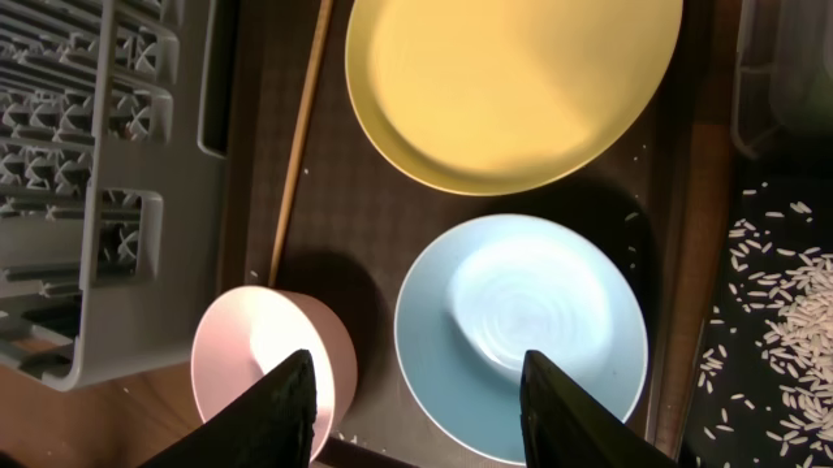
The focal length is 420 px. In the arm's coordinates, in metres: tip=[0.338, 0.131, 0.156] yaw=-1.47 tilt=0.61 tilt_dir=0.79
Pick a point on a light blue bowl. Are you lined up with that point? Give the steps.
Light blue bowl: at (522, 330)
Going straight down, the gripper lands at: (526, 301)
Error right in the picture ~ -0.003 m
Error up in the picture ~ -0.017 m
Picture right, in the arm's axes = (cos(yaw), sin(yaw)) = (cos(-1.47), sin(-1.47)) = (0.101, -0.995)
Picture up, in the arm's axes = (-sin(yaw), cos(yaw)) = (0.995, 0.101)
Move = error right * picture right + error up * picture up = -0.003 * (0.101, -0.995) + (-0.017) * (0.995, 0.101) = (-0.017, 0.001) m
New position = tip + move = (0.338, 0.131) + (-0.017, 0.001) = (0.321, 0.132) m
Distance to move = sqrt((-0.017)**2 + 0.001**2) = 0.017 m
Lined up (within 0.02 m)? 0.017 < 0.02, so yes
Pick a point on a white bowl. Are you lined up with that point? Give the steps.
White bowl: at (267, 351)
Going straight down, the gripper lands at: (526, 301)
Error right in the picture ~ -0.190 m
Error up in the picture ~ -0.048 m
Picture right, in the arm's axes = (cos(yaw), sin(yaw)) = (cos(-1.47), sin(-1.47)) = (0.101, -0.995)
Picture up, in the arm's axes = (-sin(yaw), cos(yaw)) = (0.995, 0.101)
Move = error right * picture right + error up * picture up = -0.190 * (0.101, -0.995) + (-0.048) * (0.995, 0.101) = (-0.067, 0.184) m
New position = tip + move = (0.338, 0.131) + (-0.067, 0.184) = (0.271, 0.315) m
Distance to move = sqrt((-0.067)**2 + 0.184**2) = 0.196 m
Lined up (within 0.02 m)? 0.196 >= 0.02, so no
